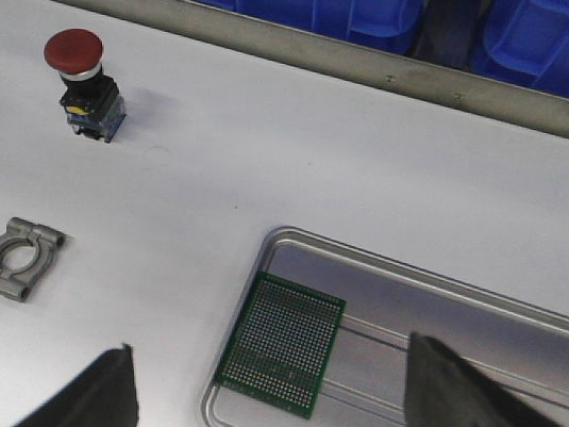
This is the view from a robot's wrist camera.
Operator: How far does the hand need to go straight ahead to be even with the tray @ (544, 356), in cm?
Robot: 17.2 cm.
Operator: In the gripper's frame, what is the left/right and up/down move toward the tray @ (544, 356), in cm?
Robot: Right: 16.9 cm and down: 10.7 cm.
